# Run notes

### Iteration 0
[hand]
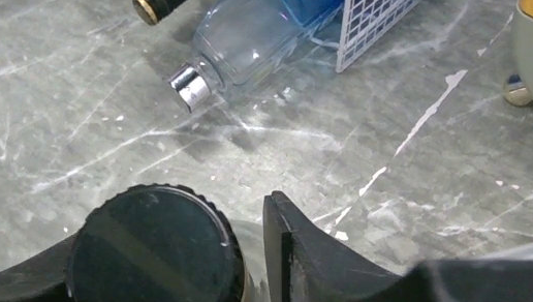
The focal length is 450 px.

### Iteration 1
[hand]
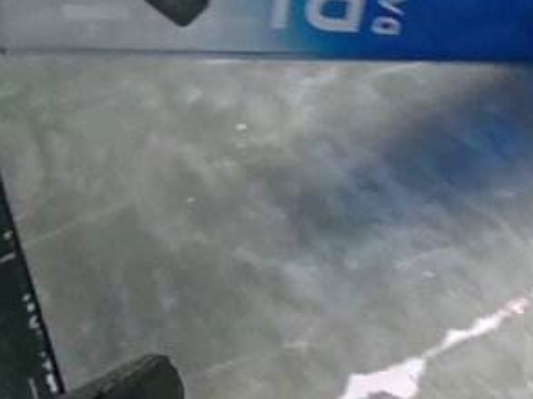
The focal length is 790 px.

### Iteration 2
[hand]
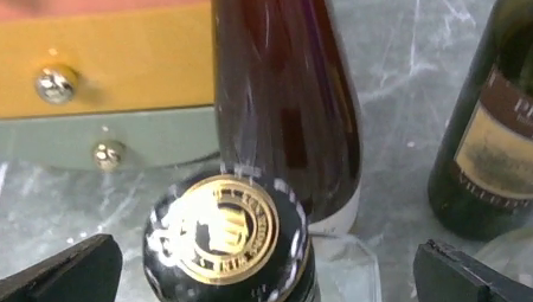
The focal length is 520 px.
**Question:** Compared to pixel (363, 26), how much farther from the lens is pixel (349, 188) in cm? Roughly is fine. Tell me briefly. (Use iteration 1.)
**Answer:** The additional distance from the camera to pixel (349, 188), beyond pixel (363, 26), is 9 centimetres.

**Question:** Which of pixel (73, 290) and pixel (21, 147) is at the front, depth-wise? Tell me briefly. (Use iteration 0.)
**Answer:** Of the two, pixel (73, 290) and pixel (21, 147), the one nearest the camera is pixel (73, 290).

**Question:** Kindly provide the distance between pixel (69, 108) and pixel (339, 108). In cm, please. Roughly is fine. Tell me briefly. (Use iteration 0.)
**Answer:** The straight-line distance between pixel (69, 108) and pixel (339, 108) is 23 centimetres.

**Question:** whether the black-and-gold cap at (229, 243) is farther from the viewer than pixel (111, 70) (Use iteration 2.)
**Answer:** no

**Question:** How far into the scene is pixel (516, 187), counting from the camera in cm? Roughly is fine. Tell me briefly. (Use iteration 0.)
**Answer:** The depth of pixel (516, 187) is 34 centimetres.

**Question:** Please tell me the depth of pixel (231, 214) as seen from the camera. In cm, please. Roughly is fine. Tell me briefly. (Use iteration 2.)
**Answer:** Seen from the camera, pixel (231, 214) lies at a depth of 10 centimetres.

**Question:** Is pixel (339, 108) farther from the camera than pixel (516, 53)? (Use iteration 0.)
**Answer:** yes

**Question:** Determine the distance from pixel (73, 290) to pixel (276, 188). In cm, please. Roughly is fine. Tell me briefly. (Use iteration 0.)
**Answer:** The segment joining pixel (73, 290) and pixel (276, 188) has a length of 27 centimetres.

